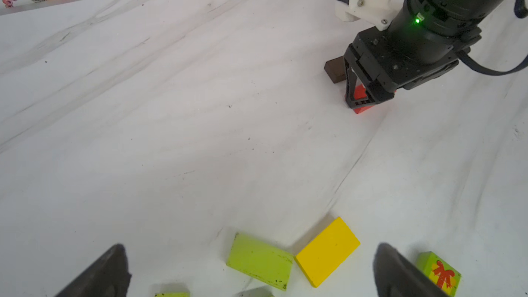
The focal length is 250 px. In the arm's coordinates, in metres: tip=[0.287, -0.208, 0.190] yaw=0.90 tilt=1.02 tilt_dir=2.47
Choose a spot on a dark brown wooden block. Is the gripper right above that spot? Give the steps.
Dark brown wooden block: pixel (334, 72)
Where the gripper would land: (248, 274)
Offset right in the image ≈ 0.121 m
Offset up in the image ≈ 0.229 m
Image right, in the arm's axes = (cos(yaw), sin(yaw)) = (cos(0.90), sin(0.90)) = (0.622, 0.783)
Image up, in the arm's axes = (-sin(yaw), cos(yaw)) = (-0.783, 0.622)
Move = offset right × image right + offset up × image up = 0.121 × (0.622, 0.783) + 0.229 × (-0.783, 0.622) = (-0.104, 0.237) m
New position = tip + move = (0.287, -0.208) + (-0.104, 0.237) = (0.183, 0.029) m
Distance to move = √((-0.104)² + 0.237²) = 0.259 m
Lined up (within 0.02 m)? 0.259 ≥ 0.02, so no
